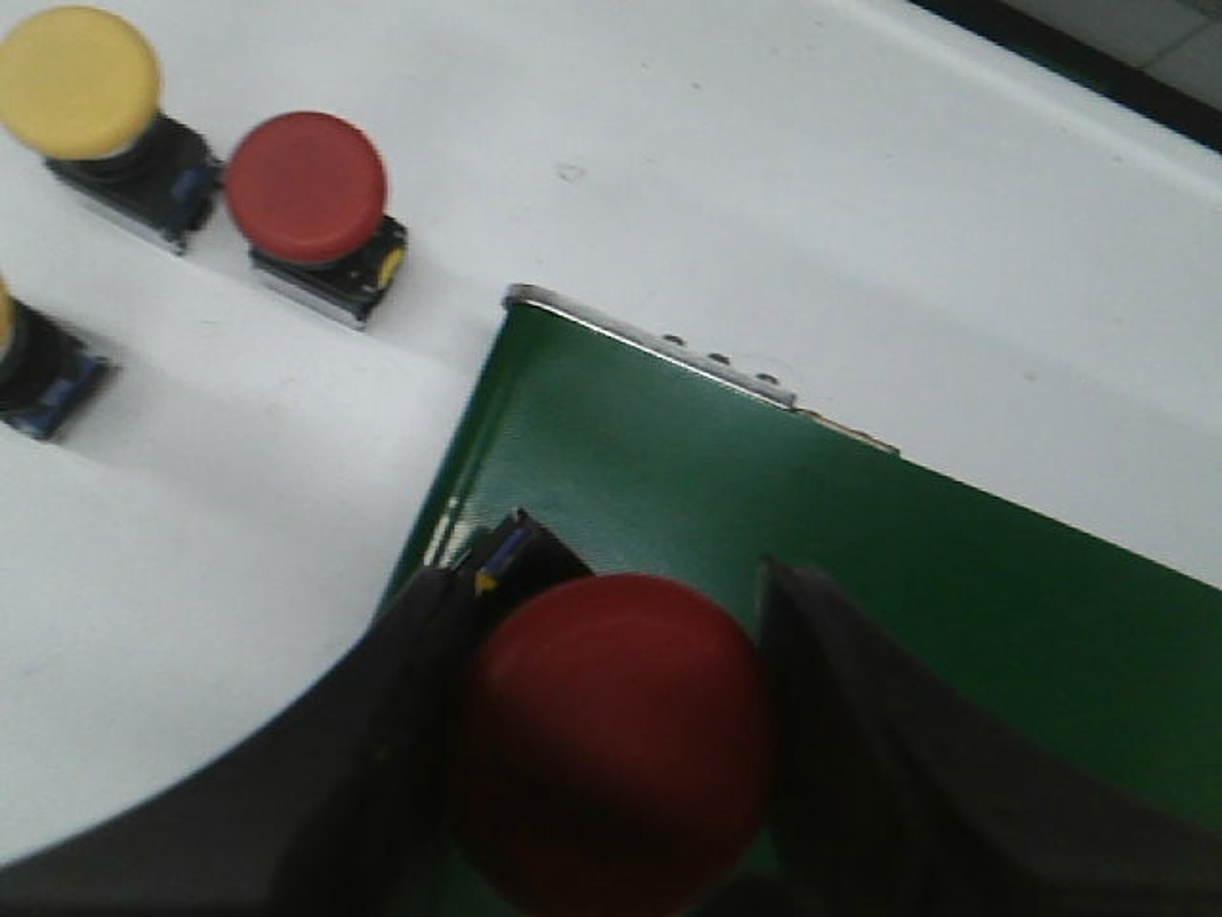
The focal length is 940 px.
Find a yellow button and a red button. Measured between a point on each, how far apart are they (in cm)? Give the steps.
Yellow button: pixel (77, 81), depth ≈ 22.7 cm
Red button: pixel (615, 747), depth ≈ 10.2 cm
Gap across the image ≈ 17.3 cm
Depth gap = 22.7 − 10.2 = 12.5 cm
Distance = √(gap across the image² + depth gap²) = √(17.3² + 12.5²) = 21.3 cm
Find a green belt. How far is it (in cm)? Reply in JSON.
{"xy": [993, 575], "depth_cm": 25.3}
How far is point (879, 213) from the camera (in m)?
0.340
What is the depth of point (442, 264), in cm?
30.9
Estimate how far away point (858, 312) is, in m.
0.332
